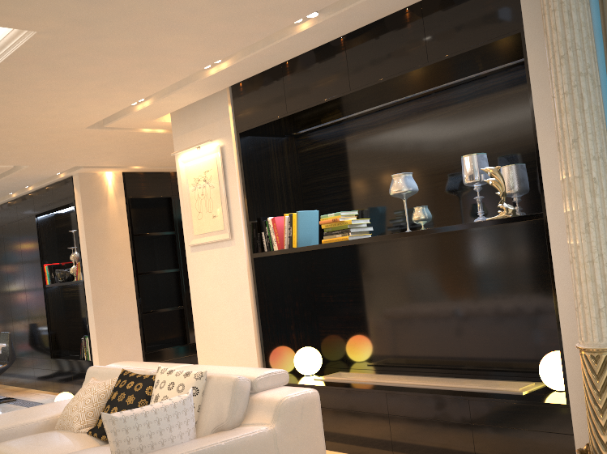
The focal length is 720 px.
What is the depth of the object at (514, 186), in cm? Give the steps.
Endpoints: (512, 164), (522, 215)
Physical size ~ 29.8 cm
Apparent size = sqrt((522 - 512)**2 + (215 - 164)**2) = 52 px
Distance from the camera = focal length * physical size / apparent size = 720 * 29.8 / 52 = 412.6 cm
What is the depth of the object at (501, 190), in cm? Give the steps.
Endpoints: (496, 166), (502, 218)
Physical size ~ 28.5 cm
Apparent size = sqrt((502 - 496)**2 + (218 - 166)**2) = 52 px
Distance from the camera = focal length * physical size / apparent size = 720 * 28.5 / 52 = 394.6 cm
